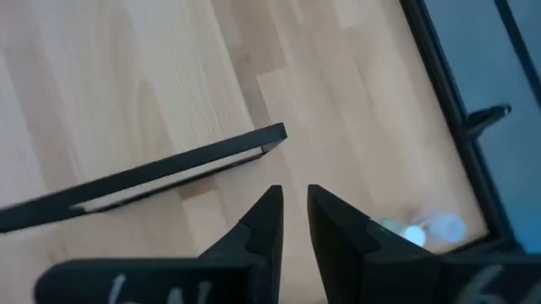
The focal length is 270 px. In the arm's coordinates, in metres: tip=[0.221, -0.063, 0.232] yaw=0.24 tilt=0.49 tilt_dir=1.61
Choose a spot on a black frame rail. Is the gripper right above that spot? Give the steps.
Black frame rail: pixel (55, 207)
Where the gripper would land: (258, 187)
Offset right in the image ≈ -0.129 m
Offset up in the image ≈ -0.010 m
Image right, in the arm's axes = (cos(yaw), sin(yaw)) = (cos(0.24), sin(0.24)) = (0.971, 0.238)
Image up, in the arm's axes = (-sin(yaw), cos(yaw)) = (-0.238, 0.971)
Move = offset right × image right + offset up × image up = -0.129 × (0.971, 0.238) + (-0.010) × (-0.238, 0.971) = (-0.123, -0.040) m
New position = tip + move = (0.221, -0.063) + (-0.123, -0.040) = (0.098, -0.103) m
Length of the move = √((-0.123)² + (-0.040)²) = 0.129 m
Lined up (within 0.02 m)? 0.129 ≥ 0.02, so no
